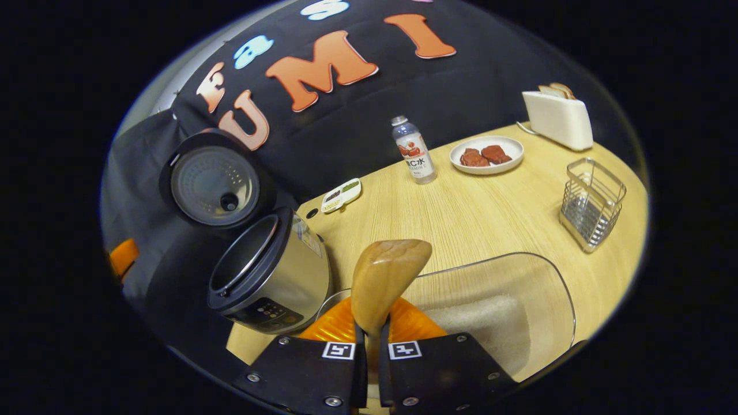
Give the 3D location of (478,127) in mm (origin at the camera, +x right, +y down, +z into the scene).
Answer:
(397, -348, 531)

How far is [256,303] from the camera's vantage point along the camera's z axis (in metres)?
0.16

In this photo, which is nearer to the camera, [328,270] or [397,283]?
[397,283]

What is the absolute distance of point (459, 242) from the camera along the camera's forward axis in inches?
10.41

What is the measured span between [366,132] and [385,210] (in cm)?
36.4

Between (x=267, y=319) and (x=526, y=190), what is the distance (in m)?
0.48

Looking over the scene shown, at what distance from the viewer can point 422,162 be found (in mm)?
408

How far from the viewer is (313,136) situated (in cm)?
63.7

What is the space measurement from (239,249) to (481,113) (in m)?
0.85

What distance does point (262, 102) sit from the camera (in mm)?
524

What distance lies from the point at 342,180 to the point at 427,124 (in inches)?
16.67

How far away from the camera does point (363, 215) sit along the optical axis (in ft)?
1.57

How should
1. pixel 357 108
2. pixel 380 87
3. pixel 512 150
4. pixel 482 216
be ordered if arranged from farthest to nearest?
pixel 357 108 → pixel 380 87 → pixel 512 150 → pixel 482 216

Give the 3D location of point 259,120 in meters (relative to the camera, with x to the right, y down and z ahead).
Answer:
(-0.458, -0.428, 0.577)

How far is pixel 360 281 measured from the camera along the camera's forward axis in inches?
3.28

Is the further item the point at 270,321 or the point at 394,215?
the point at 394,215

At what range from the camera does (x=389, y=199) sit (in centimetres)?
48.1
